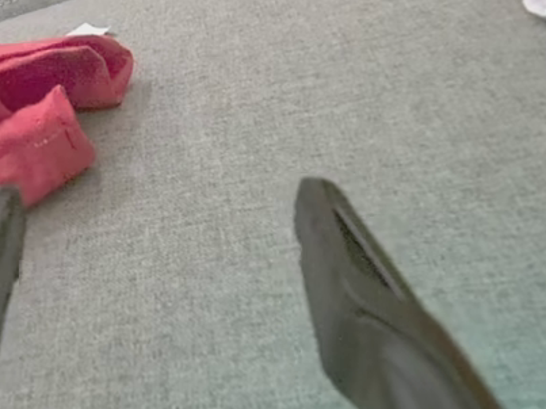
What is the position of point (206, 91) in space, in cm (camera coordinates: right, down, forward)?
(-2.1, -3.6, 21.3)

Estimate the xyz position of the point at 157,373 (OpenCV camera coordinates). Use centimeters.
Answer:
(-2.4, 3.6, 14.2)

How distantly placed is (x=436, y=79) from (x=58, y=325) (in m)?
0.122

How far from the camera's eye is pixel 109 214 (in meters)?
0.178

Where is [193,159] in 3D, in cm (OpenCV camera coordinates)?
(-2.3, -1.3, 18.9)

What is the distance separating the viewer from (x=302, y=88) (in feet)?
0.668

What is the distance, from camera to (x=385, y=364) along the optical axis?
79 millimetres

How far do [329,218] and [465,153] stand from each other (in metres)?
0.085

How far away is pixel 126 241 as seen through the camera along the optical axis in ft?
0.559

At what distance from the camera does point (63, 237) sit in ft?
0.575

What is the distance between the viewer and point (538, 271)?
0.146 metres

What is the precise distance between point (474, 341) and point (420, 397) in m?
0.066

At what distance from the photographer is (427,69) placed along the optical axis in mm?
199

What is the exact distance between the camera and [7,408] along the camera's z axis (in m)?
0.141

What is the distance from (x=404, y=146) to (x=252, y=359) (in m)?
0.070

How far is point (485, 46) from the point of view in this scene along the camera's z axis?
0.202m
